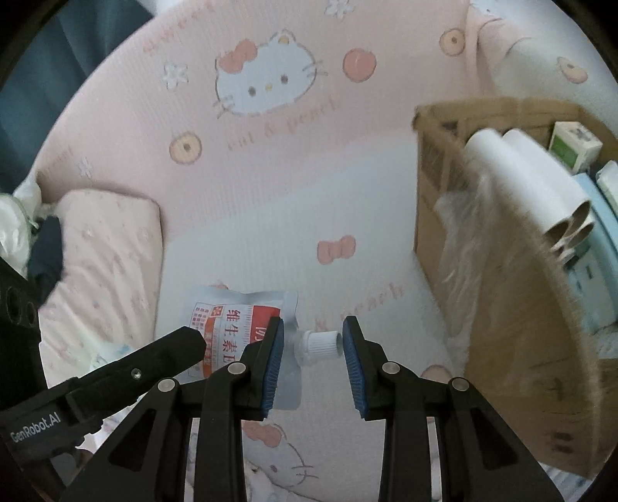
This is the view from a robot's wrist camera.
<question>Is the patterned blanket at (270,174) more than 60 cm from where the picture was taken? Not visible? Then just say n/a.</question>
<answer>no</answer>
<question>Which has the larger depth value, the pouch or the point at (123,328)? Not visible? Then just say n/a.</question>
<answer>point at (123,328)</answer>
